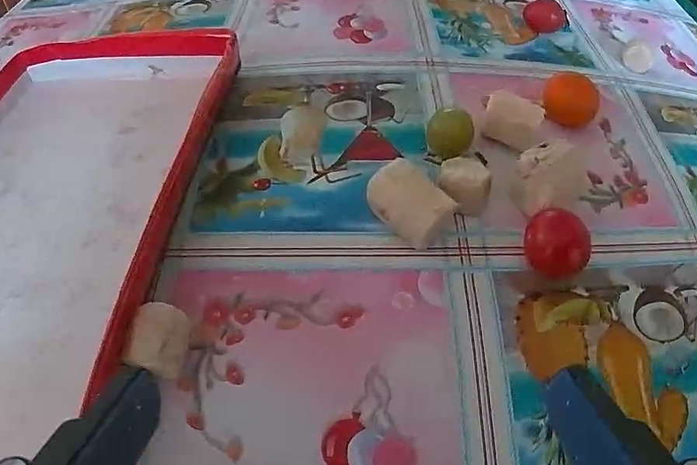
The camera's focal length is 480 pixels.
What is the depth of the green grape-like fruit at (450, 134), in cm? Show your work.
Actual size ≈ 2.6 cm
Opposite edges: (425, 134), (475, 134)
Size in the image = 475 − 425 = 50 px
Distance = focal length × actual size ÷ size in the image = 480 × 2.6 ÷ 50 = 25.0 cm
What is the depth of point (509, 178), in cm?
24.1
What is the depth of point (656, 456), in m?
0.067
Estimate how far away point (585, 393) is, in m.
0.091
